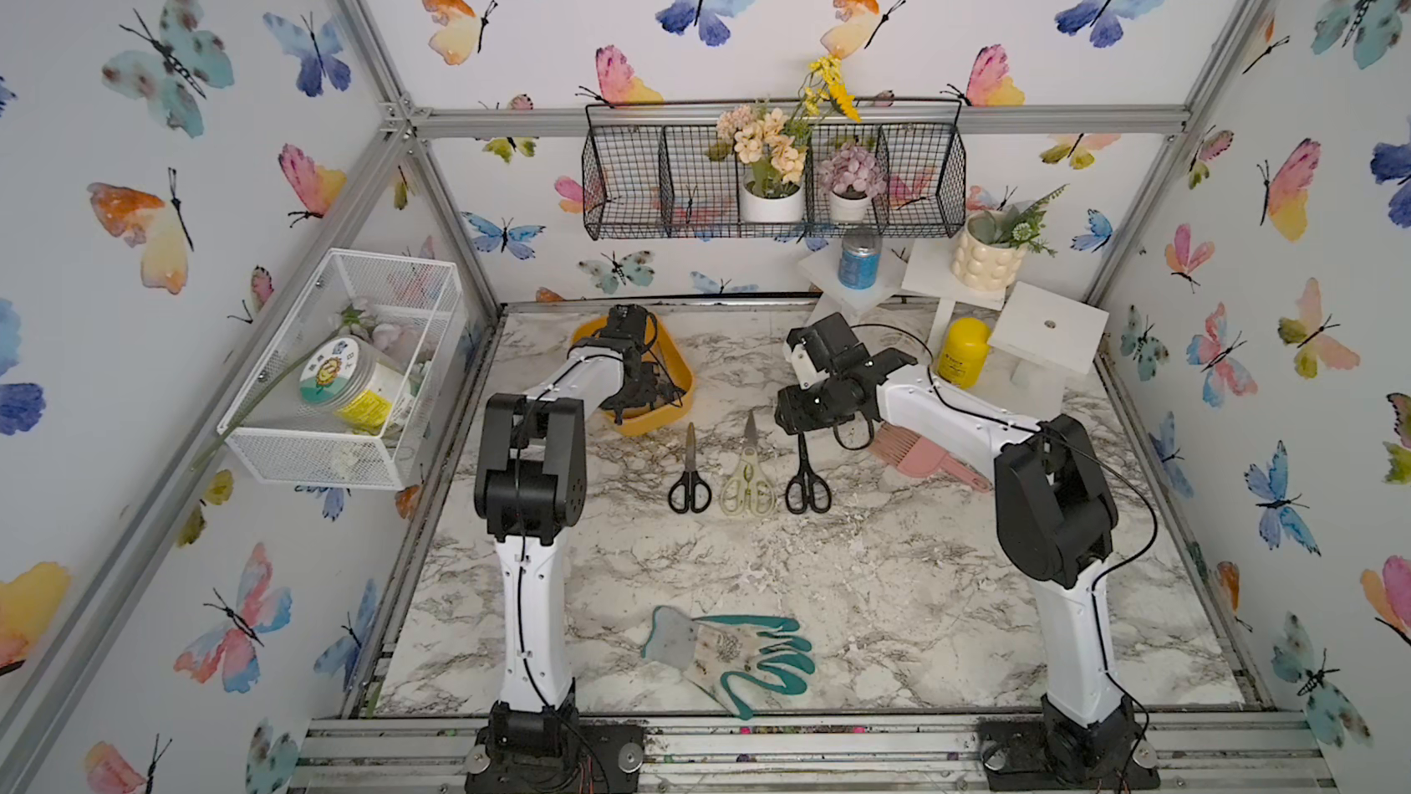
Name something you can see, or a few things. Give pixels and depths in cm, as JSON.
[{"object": "all-black scissors", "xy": [804, 491], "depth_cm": 98.3}, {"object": "black handled scissors", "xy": [692, 490], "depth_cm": 98.3}, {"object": "cream kitchen scissors", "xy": [749, 486], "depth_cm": 98.3}, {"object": "green lid jar", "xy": [334, 370], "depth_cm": 65.3}, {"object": "white pot purple flowers", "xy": [853, 176], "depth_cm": 89.9}, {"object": "white pot beige flowers", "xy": [773, 145], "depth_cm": 82.1}]
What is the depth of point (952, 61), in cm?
92.7
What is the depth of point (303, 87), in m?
0.78
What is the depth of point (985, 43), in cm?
90.4
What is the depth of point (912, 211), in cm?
113.1
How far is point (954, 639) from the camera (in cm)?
84.7
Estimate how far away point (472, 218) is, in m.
1.11
